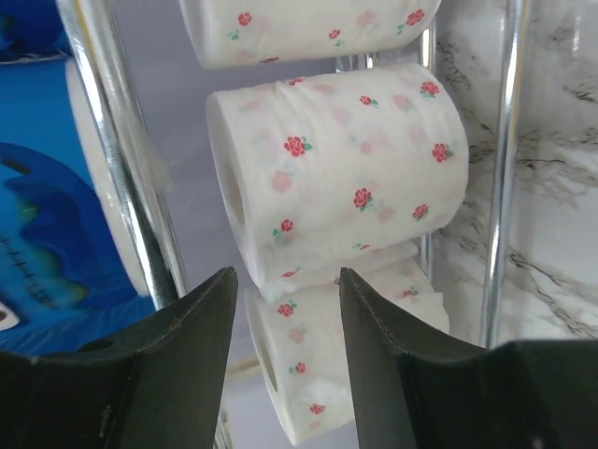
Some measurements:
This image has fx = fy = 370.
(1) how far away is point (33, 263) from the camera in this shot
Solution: 4.7 in
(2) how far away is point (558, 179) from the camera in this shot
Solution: 7.0 in
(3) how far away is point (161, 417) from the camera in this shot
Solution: 2.7 in
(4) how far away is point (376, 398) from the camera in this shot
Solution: 3.0 in
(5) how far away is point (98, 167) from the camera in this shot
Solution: 4.7 in
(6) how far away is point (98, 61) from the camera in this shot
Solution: 4.0 in
